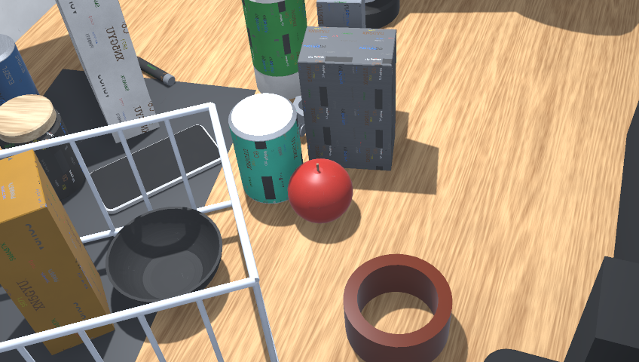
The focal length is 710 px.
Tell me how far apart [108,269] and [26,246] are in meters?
0.131

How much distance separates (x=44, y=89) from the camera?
98.9 cm

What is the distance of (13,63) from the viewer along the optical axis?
85.9cm

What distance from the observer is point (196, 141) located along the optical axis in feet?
2.907

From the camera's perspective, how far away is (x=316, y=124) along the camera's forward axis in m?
0.802

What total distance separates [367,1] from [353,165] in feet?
0.955

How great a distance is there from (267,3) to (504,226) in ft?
1.213

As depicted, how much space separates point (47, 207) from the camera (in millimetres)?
578

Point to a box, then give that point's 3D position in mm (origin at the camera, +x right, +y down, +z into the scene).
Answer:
(45, 256), at (-236, 65, 613)

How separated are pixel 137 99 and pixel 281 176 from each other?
22.4 centimetres

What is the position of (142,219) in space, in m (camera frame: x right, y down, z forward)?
(-0.191, 0.042, 0.764)

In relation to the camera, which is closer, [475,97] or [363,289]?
[363,289]

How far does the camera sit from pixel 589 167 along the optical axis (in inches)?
32.44

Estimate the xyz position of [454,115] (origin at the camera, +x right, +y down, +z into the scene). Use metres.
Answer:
(0.169, -0.082, 0.897)

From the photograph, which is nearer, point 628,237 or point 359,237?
point 628,237

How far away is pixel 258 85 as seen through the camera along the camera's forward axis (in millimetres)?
944

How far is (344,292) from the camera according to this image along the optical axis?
0.677m

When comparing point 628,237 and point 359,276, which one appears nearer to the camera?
point 628,237

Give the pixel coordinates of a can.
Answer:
(266, 145)
